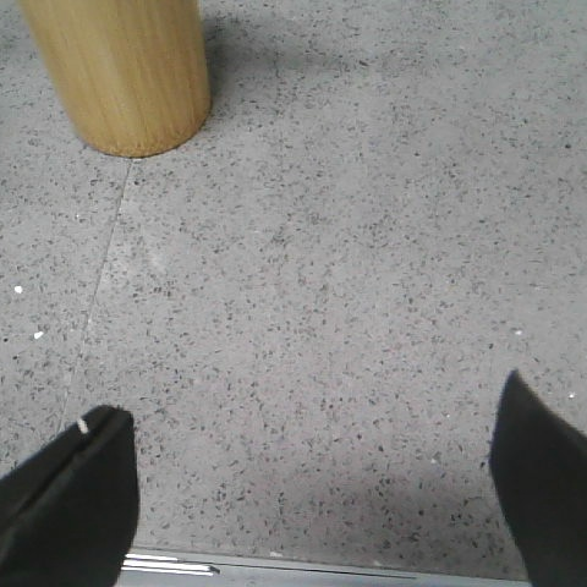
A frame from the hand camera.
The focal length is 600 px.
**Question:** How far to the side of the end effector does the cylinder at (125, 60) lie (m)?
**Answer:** Left by 0.083 metres

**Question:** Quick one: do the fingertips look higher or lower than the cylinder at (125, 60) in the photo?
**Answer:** Lower

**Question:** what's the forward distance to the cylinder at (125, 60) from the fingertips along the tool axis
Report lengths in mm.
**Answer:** 193 millimetres

